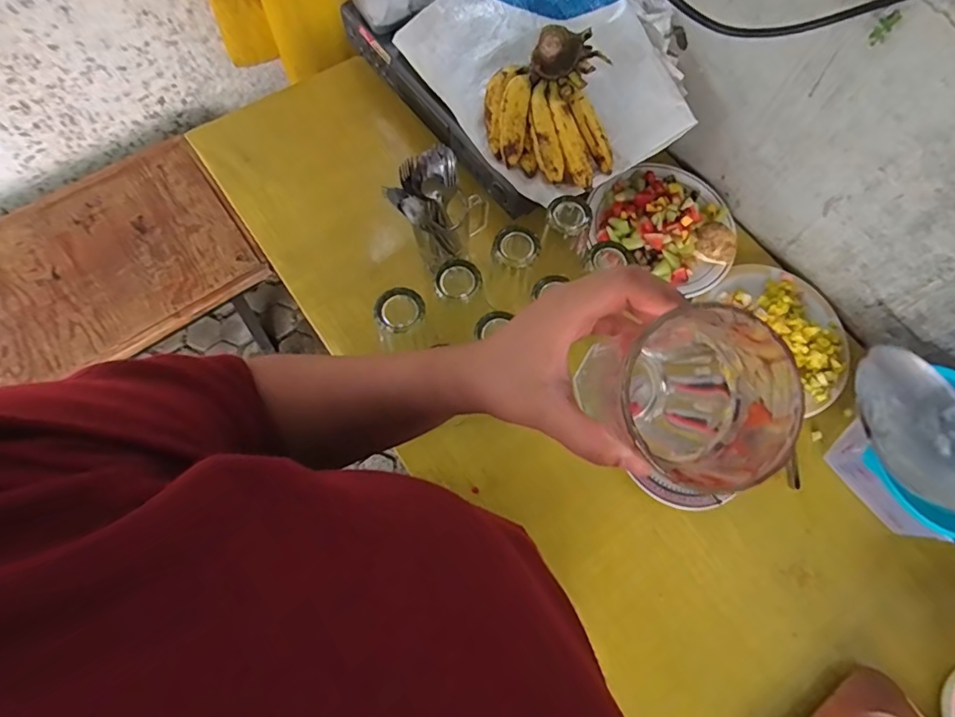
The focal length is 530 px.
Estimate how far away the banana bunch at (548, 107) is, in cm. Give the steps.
Opposite edges: (550, 24), (551, 185)
Actual size ≈ 20.6 cm
Size in pixels = sqrt((551 - 550)^2 + (185 - 24)^2) = 161 px
Depth = focal length * actual size / size in pixels = 530 * 20.6 / 161 = 67.8 cm
